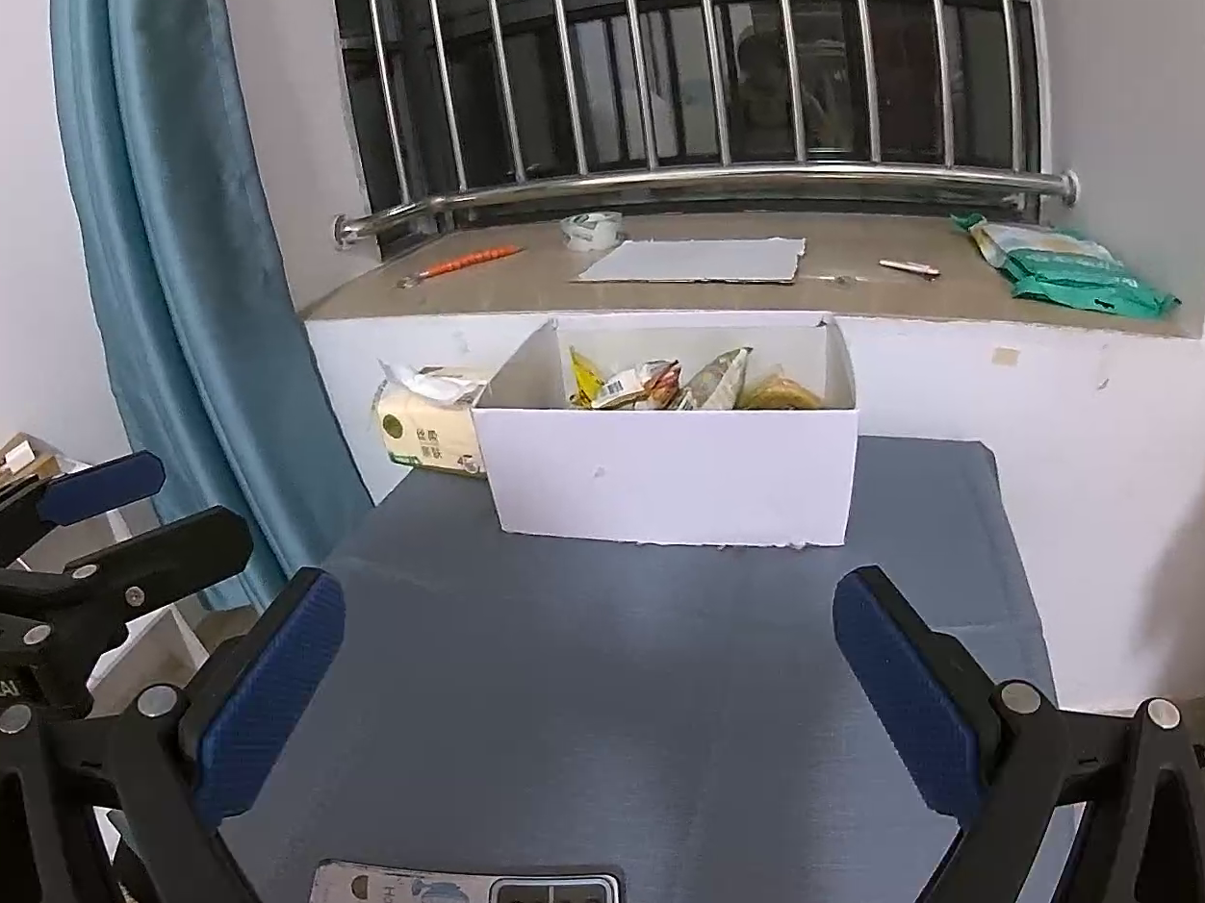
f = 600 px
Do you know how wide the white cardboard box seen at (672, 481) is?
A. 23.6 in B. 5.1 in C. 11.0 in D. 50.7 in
C
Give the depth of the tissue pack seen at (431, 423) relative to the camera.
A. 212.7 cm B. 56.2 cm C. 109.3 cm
B
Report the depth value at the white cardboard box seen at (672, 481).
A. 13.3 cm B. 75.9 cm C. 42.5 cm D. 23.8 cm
C
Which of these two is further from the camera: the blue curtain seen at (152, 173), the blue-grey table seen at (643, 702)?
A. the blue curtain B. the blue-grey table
A
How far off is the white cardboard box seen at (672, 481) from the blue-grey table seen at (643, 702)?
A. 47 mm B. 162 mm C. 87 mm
B
